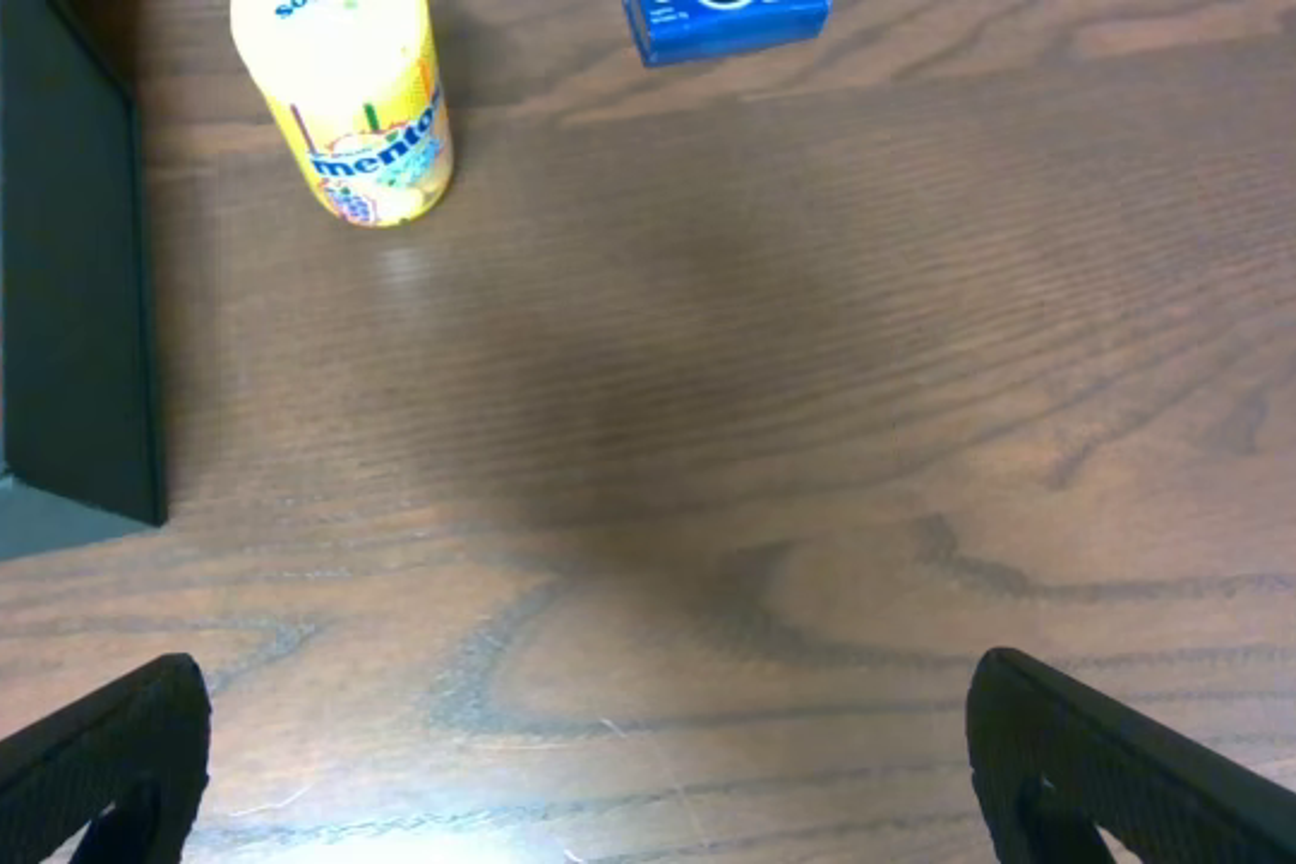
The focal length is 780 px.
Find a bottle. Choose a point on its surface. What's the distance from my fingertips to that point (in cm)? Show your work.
Where the fingertips would meet: at (574, 714), depth ≈ 9.5 cm
Bottle: at (339, 61), depth ≈ 21.8 cm
Forward = object depth − fingertip depth = 21.8 − 9.5 = 12.3 cm
Right of the fingertips ≈ -6.6 cm
Down from the fingertips ≈ -13.8 cm
Straight-line distance = √(forward² + right² + down²) = √(12.3² + (-6.6)² + (-13.8)²) = 19.6 cm
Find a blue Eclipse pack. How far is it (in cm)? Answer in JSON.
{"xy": [670, 39], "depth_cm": 30.8}
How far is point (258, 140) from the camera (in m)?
0.31
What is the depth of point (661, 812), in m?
0.24
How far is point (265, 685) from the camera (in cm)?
25.1
